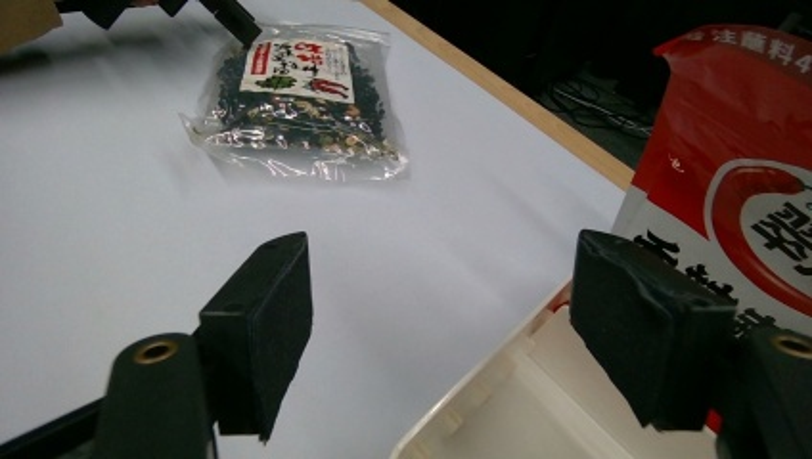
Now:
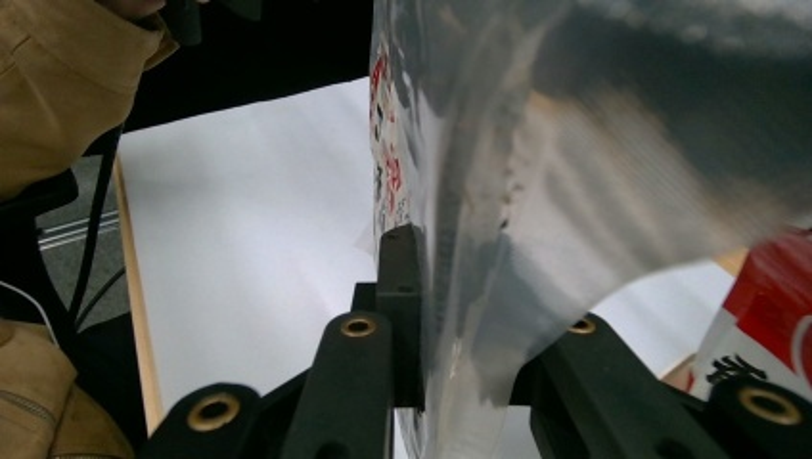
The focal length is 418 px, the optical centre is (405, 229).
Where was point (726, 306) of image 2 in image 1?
[634, 182]
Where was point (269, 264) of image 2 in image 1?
[96, 200]
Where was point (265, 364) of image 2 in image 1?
[88, 321]
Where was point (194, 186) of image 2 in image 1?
out of view
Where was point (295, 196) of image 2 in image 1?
[136, 120]
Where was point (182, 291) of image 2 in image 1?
out of view
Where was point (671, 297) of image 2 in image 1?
[569, 212]
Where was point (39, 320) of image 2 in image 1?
out of view
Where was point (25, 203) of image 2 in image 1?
out of view
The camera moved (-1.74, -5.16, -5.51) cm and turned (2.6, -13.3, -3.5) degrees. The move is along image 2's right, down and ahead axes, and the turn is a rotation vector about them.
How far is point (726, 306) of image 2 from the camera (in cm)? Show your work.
In image 1: (634, 182)
Lens distortion: small
Corrected for the turn = (634, 182) rotated by (-2.6, 13.3, 3.5) degrees = (783, 214)
Disparity in y = 214 - 306 = -92 px
Pixels from centre = 214 - 229 = -15 px
Depth = (focal length * move down - pixels from centre * move ahead) / disparity = (418 * (-5.16) - (-15) * (-5.51)) / (-92) = (-2156.88 - 82.65) / (-92) = -2239.53 / (-92) = 24.3 cm
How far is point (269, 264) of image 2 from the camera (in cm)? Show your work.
In image 1: (96, 200)
Lens distortion: small
Corrected for the turn = (96, 200) rotated by (-2.6, 13.3, 3.5) degrees = (228, 208)
Disparity in y = 208 - 264 = -56 px
Pixels from centre = 208 - 229 = -21 px
Depth = (focal length * move down - pixels from centre * move ahead) / disparity = (418 * (-5.16) - (-21) * (-5.51)) / (-56) = (-2156.88 - 115.71) / (-56) = -2272.59 / (-56) = 40.6 cm
